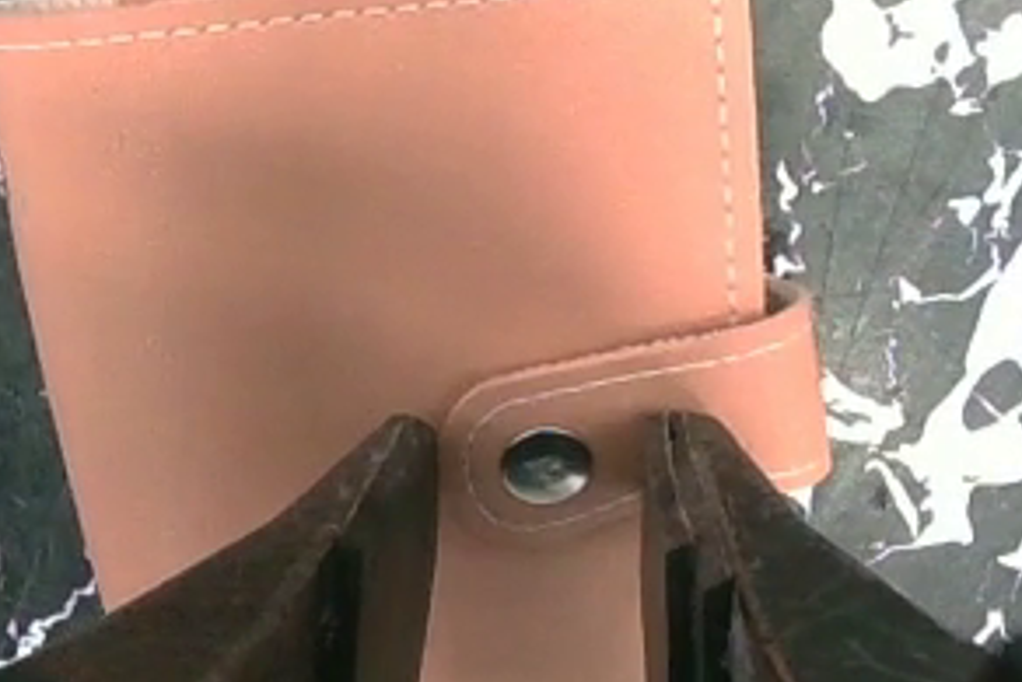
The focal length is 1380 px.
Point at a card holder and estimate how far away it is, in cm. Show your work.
Location: (334, 197)
Endpoints: (66, 455), (807, 308)
Size in the image = √((807 - 66)² + (455 - 308)²) = 755 px
Real size ≈ 8.1 cm
Depth = focal length · real size / size in the image = 1380 · 8.1 / 755 = 14.8 cm
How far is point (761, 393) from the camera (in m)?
0.148
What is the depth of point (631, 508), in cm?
15.5
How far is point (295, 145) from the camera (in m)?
0.135
